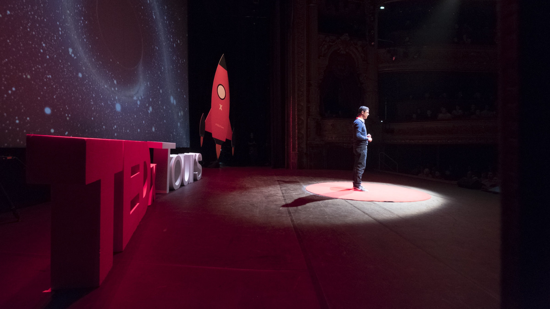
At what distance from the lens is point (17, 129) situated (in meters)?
2.63

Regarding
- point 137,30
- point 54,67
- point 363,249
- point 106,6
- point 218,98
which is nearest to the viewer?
point 363,249

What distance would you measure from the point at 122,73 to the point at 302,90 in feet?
20.3

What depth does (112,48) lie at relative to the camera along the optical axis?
411cm

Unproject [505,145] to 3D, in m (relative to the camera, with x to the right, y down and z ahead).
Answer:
(0.78, -0.03, 0.89)

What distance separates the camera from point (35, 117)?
281cm

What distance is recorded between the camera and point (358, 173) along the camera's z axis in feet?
15.3

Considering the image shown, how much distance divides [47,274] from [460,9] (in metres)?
13.9

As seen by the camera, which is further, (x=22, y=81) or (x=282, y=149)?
(x=282, y=149)

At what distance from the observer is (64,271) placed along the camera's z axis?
1399 mm

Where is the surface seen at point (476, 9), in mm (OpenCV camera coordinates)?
(7868, -5679, 10195)

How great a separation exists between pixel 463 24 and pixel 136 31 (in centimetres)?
1165

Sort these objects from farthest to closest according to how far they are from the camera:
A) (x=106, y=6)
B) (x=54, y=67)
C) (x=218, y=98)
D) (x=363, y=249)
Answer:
1. (x=218, y=98)
2. (x=106, y=6)
3. (x=54, y=67)
4. (x=363, y=249)

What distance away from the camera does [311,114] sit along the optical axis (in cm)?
938

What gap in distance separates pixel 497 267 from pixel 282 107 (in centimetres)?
814

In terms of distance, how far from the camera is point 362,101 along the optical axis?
9.94 meters

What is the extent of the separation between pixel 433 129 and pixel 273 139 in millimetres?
5460

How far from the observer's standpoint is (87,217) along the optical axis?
4.65ft

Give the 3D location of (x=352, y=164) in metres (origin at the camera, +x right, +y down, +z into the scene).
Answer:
(2.91, 0.38, 9.85)

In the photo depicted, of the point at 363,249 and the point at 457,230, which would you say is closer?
the point at 363,249

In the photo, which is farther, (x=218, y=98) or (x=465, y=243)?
(x=218, y=98)

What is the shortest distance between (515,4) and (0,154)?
14.1ft

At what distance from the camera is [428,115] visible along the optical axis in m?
9.45
